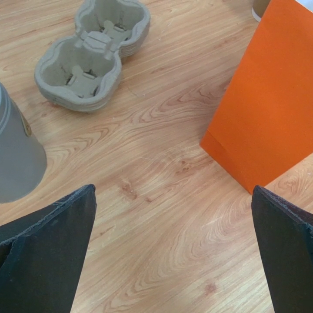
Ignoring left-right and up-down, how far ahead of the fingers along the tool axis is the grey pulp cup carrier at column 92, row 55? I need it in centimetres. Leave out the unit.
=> 29.7
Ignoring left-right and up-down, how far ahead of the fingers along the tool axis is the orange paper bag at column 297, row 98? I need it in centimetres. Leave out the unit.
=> 11.8
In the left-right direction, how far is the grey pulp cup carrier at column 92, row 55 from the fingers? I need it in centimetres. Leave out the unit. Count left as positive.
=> +12.3
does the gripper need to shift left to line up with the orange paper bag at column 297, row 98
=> no
